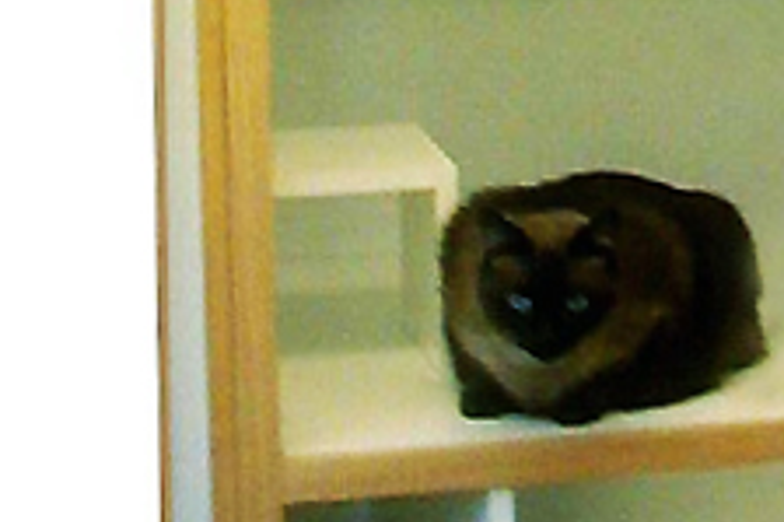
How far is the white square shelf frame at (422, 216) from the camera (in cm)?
329.3
